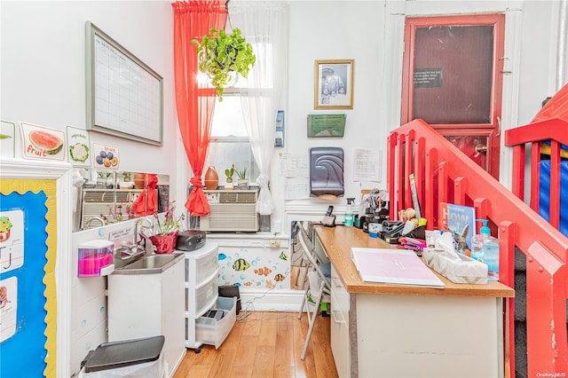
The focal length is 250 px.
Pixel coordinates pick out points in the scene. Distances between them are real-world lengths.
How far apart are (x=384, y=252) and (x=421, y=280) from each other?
1.11ft

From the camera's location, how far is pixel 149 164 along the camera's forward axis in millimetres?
1953

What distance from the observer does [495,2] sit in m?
2.12

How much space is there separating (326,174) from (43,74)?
1881mm

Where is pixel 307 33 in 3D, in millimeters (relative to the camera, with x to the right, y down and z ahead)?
(218, -1443, 2295)

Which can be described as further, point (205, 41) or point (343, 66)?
point (343, 66)

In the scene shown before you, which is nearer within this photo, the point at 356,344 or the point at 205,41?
the point at 356,344

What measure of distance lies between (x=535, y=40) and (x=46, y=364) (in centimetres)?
390

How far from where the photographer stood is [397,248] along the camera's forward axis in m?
1.41

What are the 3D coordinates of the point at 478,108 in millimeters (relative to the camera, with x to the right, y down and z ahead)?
(1724, -711, 2193)

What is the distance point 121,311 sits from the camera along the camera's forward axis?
4.65 ft

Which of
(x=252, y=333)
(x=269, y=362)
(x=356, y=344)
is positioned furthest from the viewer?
(x=252, y=333)

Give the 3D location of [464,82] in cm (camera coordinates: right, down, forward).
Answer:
(160, -95, 220)

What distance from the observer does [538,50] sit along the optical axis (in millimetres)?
2092

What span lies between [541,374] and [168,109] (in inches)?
108

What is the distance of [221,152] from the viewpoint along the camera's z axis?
248 centimetres

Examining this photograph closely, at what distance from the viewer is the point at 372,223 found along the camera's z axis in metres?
1.77

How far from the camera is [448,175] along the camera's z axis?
1402 millimetres

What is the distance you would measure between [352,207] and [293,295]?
101cm

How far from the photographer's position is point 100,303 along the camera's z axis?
1447mm

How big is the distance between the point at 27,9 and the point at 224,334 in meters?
2.13

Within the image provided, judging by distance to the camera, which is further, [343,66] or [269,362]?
[343,66]

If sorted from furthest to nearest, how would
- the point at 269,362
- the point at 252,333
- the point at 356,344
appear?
the point at 252,333
the point at 269,362
the point at 356,344
